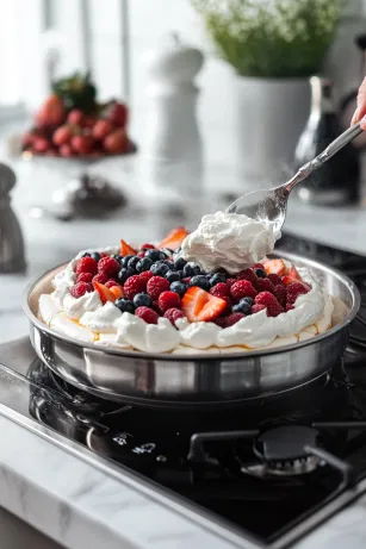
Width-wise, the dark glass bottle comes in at 0.08 m.
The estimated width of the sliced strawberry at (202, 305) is 0.03 m.
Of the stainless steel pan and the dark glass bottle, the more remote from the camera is the dark glass bottle.
